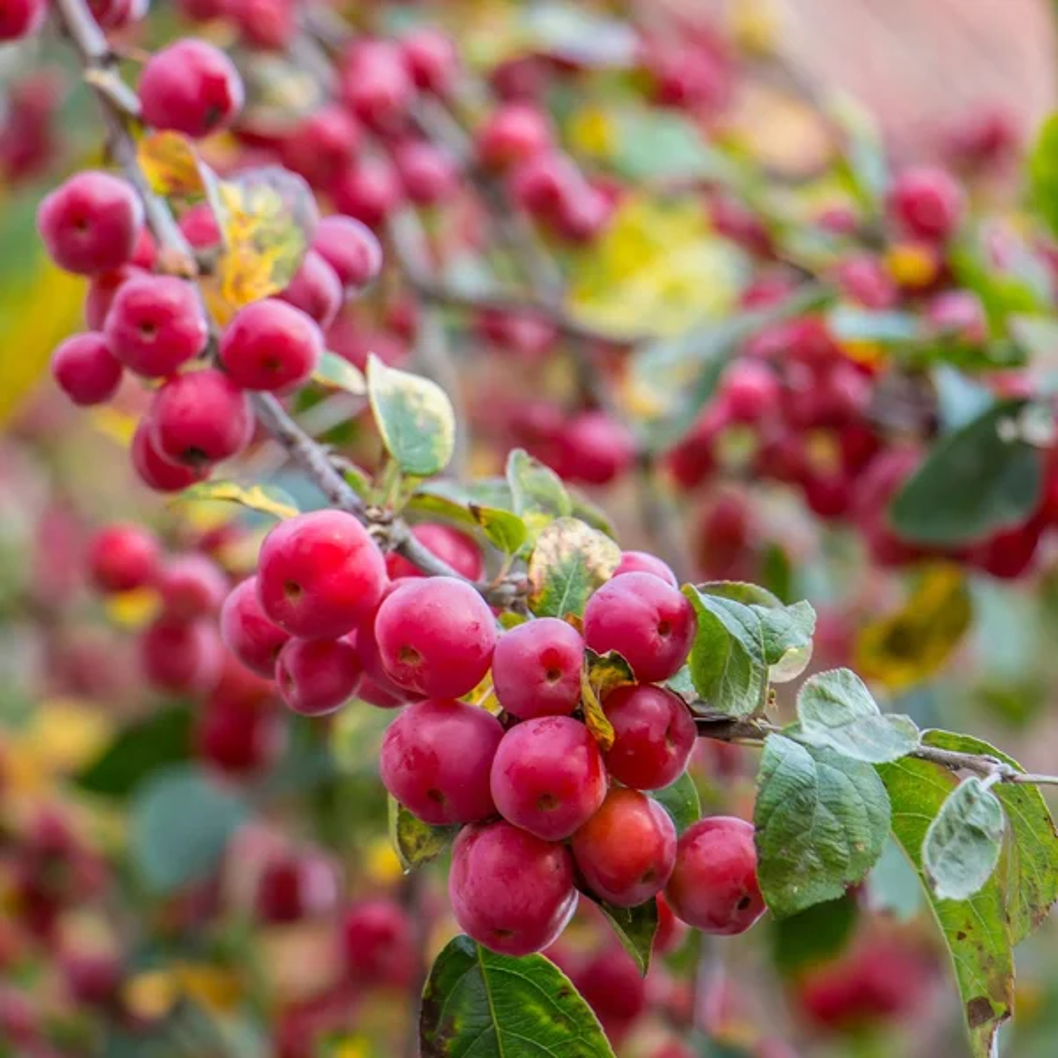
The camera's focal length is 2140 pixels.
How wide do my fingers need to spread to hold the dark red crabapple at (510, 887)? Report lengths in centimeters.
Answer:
2.3 centimeters.
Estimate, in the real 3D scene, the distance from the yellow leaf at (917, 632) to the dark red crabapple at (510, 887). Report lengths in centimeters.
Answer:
28.8 centimeters.
